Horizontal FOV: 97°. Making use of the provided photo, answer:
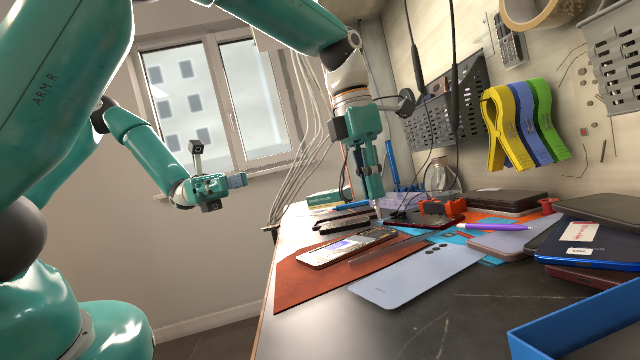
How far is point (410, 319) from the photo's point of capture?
0.24 metres

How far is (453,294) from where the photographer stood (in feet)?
0.85

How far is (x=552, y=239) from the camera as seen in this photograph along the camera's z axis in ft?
0.86

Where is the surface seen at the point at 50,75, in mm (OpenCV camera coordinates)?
(-247, -96, 260)

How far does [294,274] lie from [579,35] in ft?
1.57

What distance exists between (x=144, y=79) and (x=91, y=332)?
2.08 meters

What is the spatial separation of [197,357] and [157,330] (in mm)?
480

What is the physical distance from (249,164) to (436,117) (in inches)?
65.45

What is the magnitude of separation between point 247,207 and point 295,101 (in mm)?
834

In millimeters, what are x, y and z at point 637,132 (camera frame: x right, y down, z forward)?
(356, -53, 317)

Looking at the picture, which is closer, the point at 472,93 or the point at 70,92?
the point at 70,92

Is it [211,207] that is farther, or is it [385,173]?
[385,173]

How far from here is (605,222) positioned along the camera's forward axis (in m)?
0.26

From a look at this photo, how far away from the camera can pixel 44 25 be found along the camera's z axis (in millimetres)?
251

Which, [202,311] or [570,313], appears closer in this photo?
[570,313]

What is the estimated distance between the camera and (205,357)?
1625mm

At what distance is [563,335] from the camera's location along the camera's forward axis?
0.16 m

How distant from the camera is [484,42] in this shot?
0.50 m

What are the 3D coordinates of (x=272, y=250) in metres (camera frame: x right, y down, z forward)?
(-0.337, 0.500, 2.004)

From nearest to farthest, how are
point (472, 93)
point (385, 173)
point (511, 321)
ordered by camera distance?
1. point (511, 321)
2. point (472, 93)
3. point (385, 173)

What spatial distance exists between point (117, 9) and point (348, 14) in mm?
694

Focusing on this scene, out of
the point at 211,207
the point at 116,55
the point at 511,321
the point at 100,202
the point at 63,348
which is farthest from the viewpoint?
the point at 100,202

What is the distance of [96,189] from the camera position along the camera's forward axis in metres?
1.88
